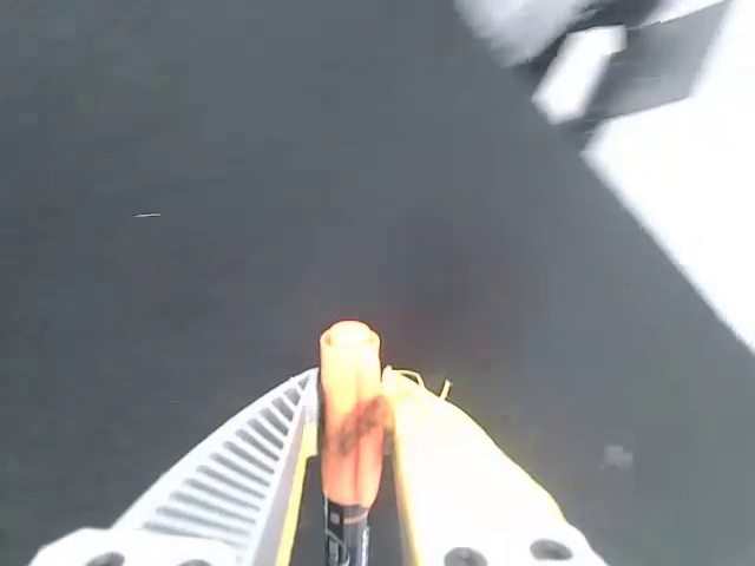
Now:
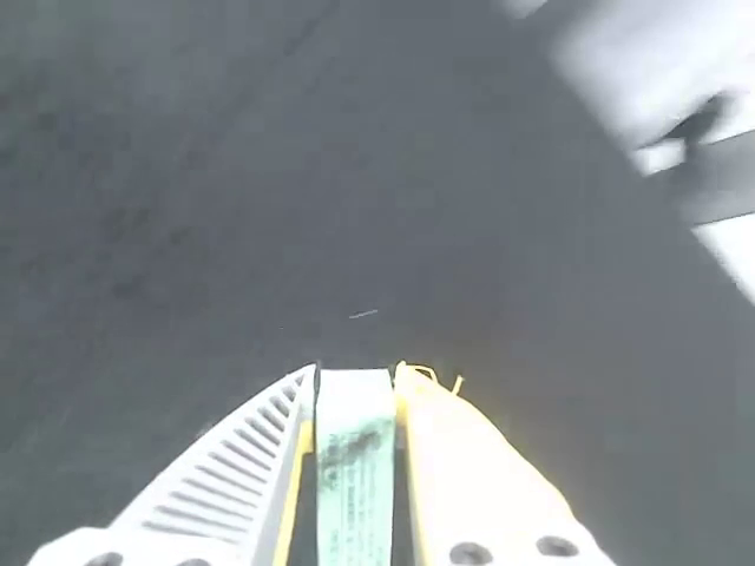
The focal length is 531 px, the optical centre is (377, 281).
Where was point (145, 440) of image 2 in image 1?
out of view
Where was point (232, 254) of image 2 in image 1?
out of view
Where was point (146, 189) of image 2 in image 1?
out of view
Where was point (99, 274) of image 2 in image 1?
out of view
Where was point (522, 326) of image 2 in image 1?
[329, 240]
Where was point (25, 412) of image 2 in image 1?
out of view
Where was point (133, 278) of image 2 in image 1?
out of view
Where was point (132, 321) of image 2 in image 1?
out of view
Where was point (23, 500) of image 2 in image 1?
out of view
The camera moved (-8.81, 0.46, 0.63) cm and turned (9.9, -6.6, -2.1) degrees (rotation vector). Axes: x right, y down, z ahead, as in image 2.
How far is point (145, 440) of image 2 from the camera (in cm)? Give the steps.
In image 1: out of view, so can't triangulate
Depth: about 23.8 cm
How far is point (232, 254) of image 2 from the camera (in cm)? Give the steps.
In image 1: out of view, so can't triangulate
Depth: about 27.3 cm
